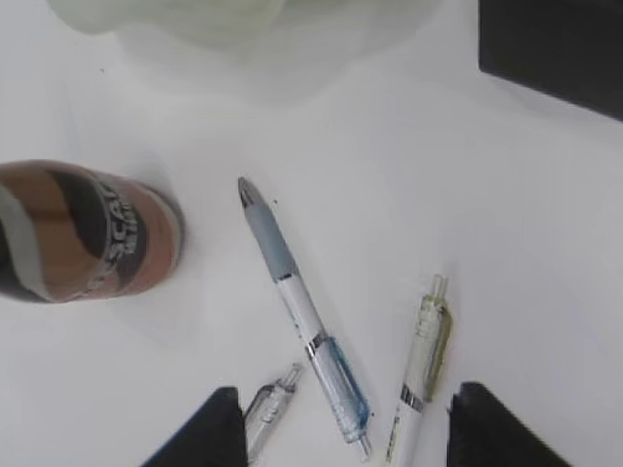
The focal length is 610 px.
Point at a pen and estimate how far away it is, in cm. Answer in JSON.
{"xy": [344, 396], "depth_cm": 28.8}
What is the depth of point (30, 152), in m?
0.338
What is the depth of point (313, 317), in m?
0.296
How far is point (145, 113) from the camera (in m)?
0.323
